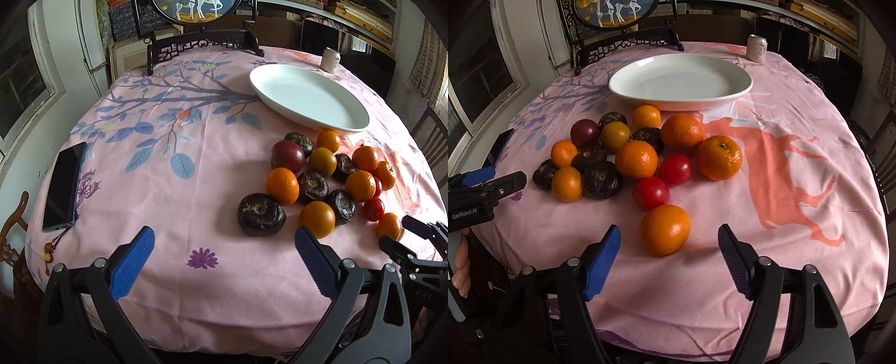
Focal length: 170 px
**the depth at the empty white oval plate at 679,80?**
28.9 centimetres

**the depth at the drink can at 757,49?**
35.1 centimetres

**the depth at the spot at 601,131?**
20.5 centimetres

**the depth at the spot at 546,263?**
12.3 centimetres

